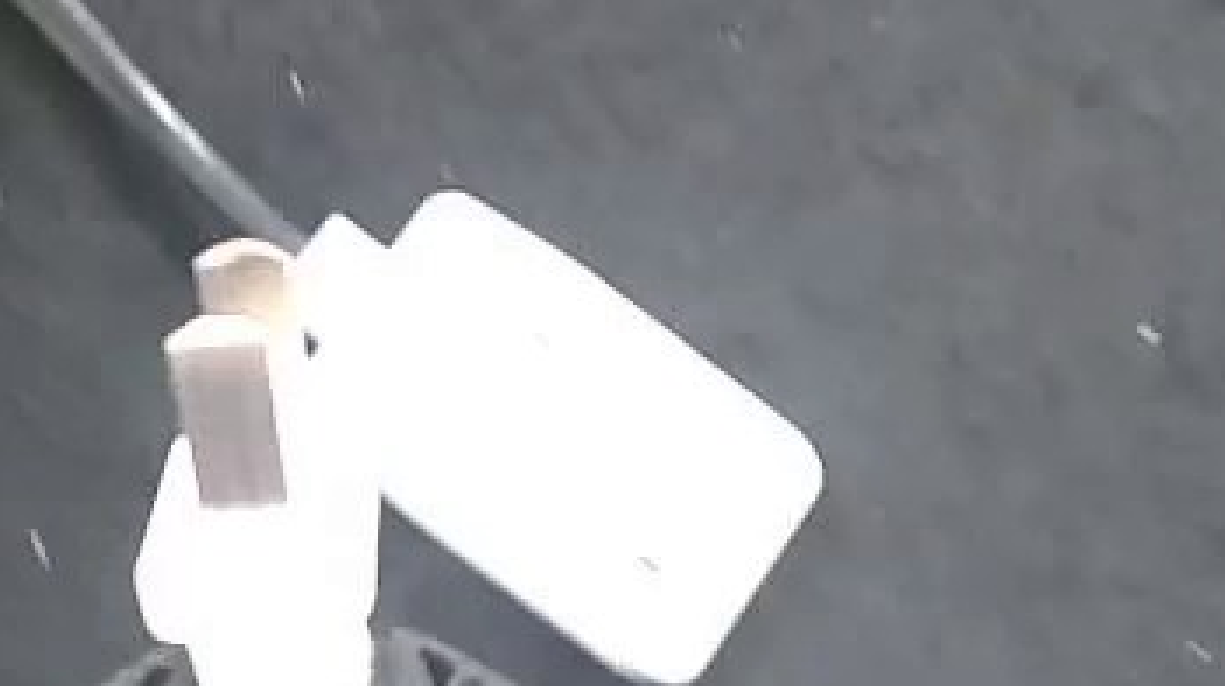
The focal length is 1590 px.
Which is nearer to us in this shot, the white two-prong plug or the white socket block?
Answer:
white two-prong plug
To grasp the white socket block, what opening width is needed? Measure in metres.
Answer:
0.032
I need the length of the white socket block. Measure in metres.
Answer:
0.050
